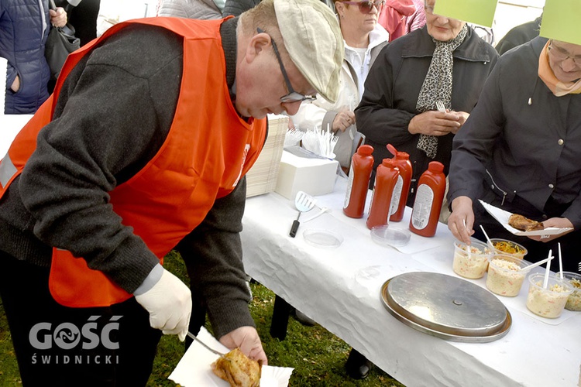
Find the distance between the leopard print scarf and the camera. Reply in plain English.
The scene depth at the leopard print scarf is 10.0 feet.
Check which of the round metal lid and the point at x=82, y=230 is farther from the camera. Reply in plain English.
Given the round metal lid and the point at x=82, y=230, the farther one from the lens is the round metal lid.
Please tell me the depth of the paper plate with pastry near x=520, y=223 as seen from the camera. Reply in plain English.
From where the picture was taken, the paper plate with pastry near x=520, y=223 is about 7.9 feet away.
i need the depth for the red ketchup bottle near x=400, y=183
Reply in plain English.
The z-distance from the camera to the red ketchup bottle near x=400, y=183 is 8.4 feet.
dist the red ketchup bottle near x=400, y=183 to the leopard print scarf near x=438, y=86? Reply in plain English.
Going straight from the red ketchup bottle near x=400, y=183 to the leopard print scarf near x=438, y=86 covers 2.1 feet.
